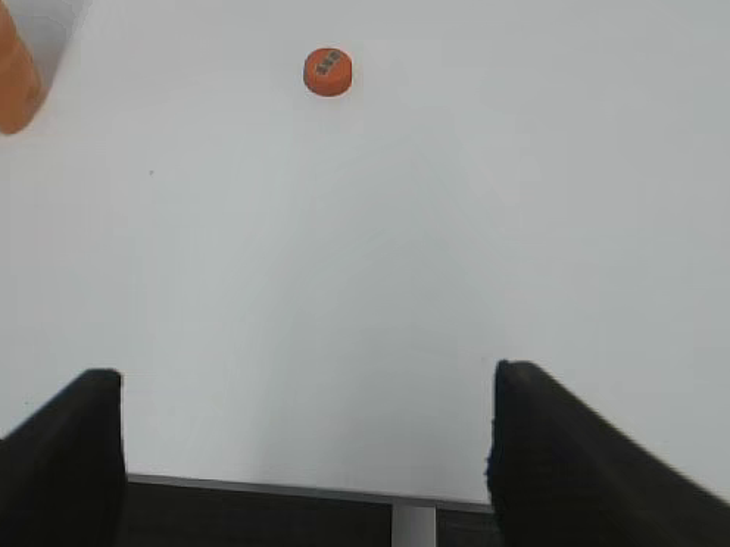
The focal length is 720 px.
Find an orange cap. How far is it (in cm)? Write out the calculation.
Pixel: (327, 71)
Opposite edges: (305, 72), (352, 72)
Apparent size = 352 − 305 = 47 px
Actual size ≈ 2.8 cm
Distance = focal length × actual size ÷ apparent size = 720 × 2.8 ÷ 47 = 42.9 cm
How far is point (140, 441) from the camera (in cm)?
32.9
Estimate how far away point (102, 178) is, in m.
0.40
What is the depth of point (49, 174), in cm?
39.7
